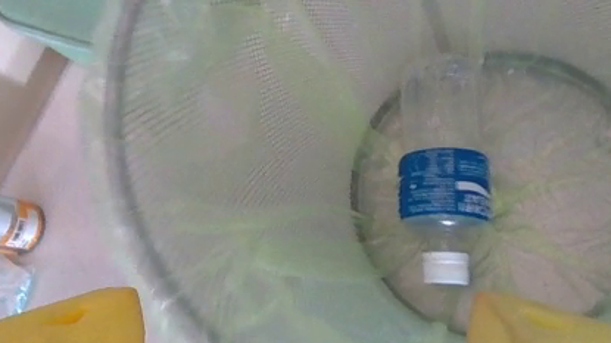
fingertips → the blue-labelled bottle at pixel column 443, row 164 = 0.29 m
